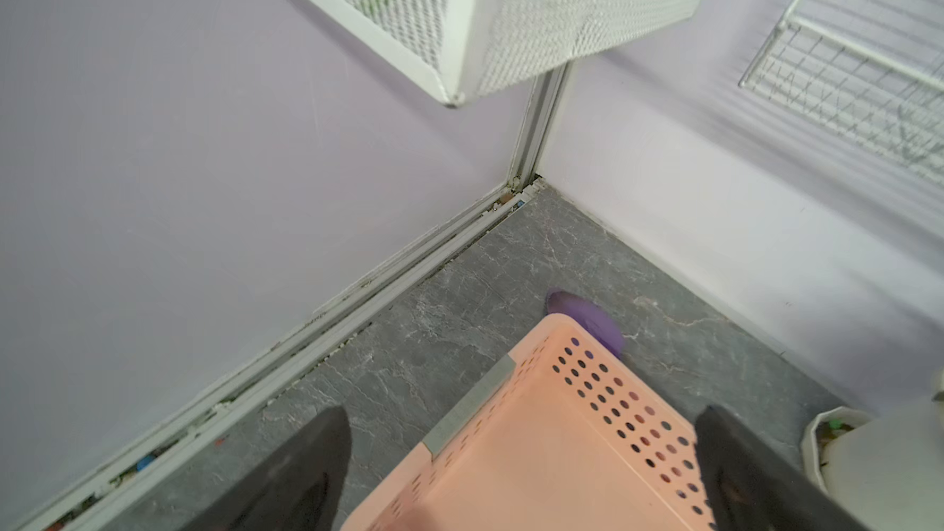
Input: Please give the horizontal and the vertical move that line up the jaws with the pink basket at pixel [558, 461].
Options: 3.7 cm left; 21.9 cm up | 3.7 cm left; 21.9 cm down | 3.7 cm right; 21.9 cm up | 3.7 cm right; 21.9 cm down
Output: 3.7 cm right; 21.9 cm down
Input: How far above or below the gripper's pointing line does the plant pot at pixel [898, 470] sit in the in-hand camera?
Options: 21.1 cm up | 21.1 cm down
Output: 21.1 cm down
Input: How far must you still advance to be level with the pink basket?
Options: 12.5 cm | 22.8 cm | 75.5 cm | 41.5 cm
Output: 12.5 cm
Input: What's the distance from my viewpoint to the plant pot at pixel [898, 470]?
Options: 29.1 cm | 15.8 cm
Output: 29.1 cm
